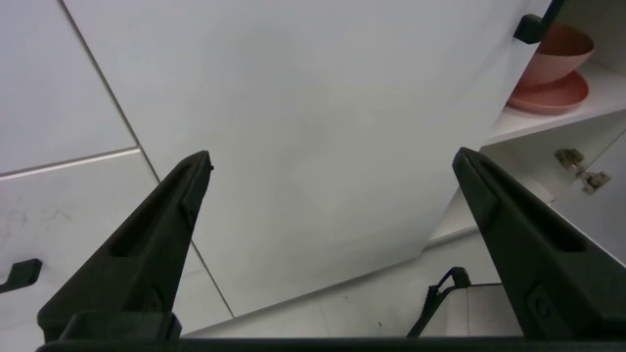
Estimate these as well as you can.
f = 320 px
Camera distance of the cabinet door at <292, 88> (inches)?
Looks like 8.8 in.
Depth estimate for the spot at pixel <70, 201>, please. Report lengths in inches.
Maybe 9.3 in.
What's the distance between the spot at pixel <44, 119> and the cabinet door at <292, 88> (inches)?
Roughly 6.0 in in a straight line.
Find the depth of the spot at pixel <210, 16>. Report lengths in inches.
Approximately 6.7 in.
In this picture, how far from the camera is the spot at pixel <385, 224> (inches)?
That's 17.9 in.
